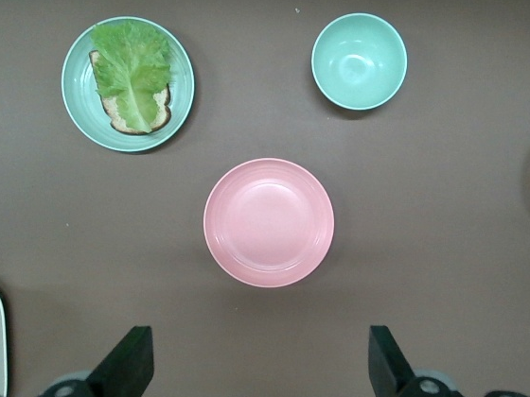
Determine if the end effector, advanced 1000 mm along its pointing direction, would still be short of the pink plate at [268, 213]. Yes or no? No
